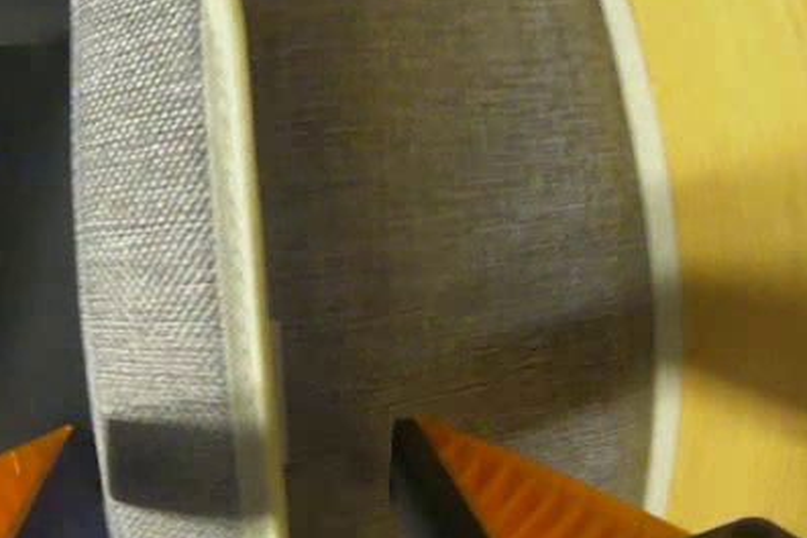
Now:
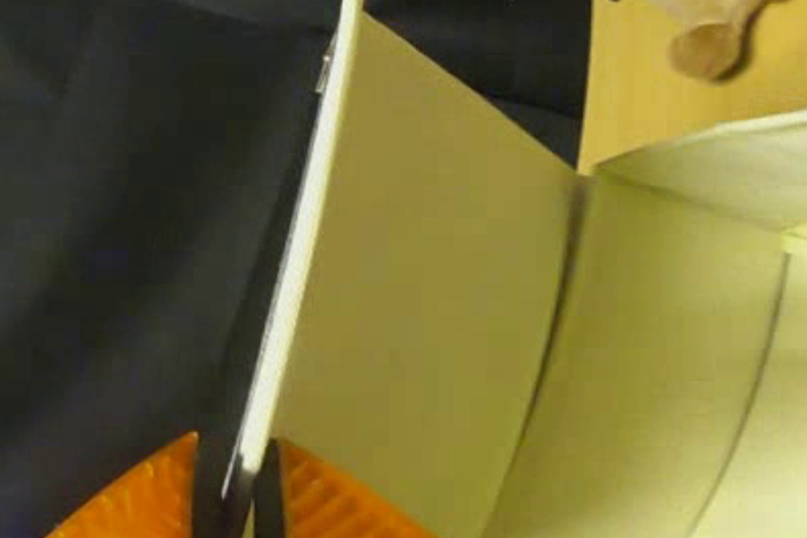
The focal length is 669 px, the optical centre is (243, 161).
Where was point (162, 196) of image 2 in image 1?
[1, 222]
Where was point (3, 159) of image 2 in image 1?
out of view
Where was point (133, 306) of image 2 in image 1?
[12, 326]
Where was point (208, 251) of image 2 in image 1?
[57, 259]
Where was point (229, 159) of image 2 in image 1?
[46, 173]
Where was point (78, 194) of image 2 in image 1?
out of view
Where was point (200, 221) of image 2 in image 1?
[41, 234]
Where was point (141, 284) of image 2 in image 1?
[12, 304]
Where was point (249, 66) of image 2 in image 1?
[37, 85]
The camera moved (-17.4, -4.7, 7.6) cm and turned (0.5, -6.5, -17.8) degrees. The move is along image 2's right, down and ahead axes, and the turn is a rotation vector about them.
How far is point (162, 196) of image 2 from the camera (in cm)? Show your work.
Same point in image 1: (1, 222)
Lens distortion: too large to triangulate
Depth ≈ 102.7 cm
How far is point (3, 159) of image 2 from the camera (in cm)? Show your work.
Same point in image 1: out of view, so can't triangulate
Depth ≈ 105.2 cm
